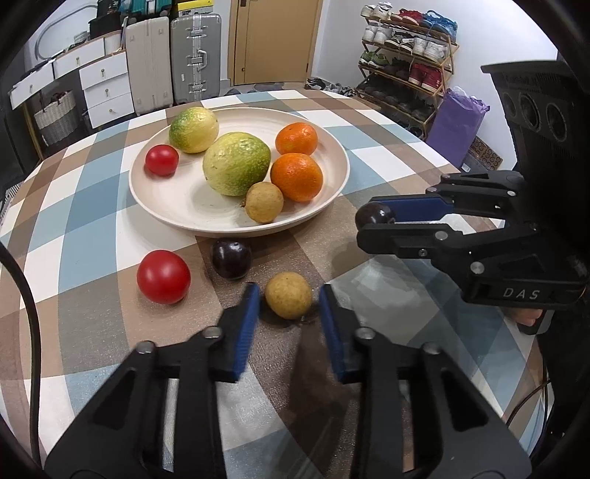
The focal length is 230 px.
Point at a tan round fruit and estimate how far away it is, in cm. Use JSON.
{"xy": [288, 300], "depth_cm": 10.9}
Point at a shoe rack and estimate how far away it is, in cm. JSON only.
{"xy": [406, 70], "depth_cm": 107.6}
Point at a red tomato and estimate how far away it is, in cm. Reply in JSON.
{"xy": [163, 276], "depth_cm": 10.3}
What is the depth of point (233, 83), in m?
1.791
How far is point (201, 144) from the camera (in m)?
0.197
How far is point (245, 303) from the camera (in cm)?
10.0
